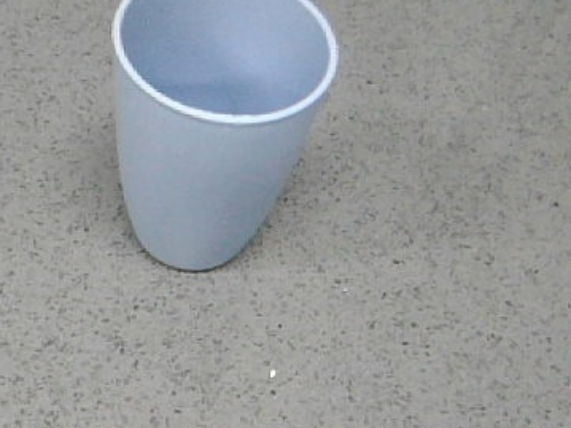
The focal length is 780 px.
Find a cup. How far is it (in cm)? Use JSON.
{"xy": [226, 64], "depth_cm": 31.8}
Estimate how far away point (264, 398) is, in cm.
31.7
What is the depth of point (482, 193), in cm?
38.9
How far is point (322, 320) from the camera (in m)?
0.340
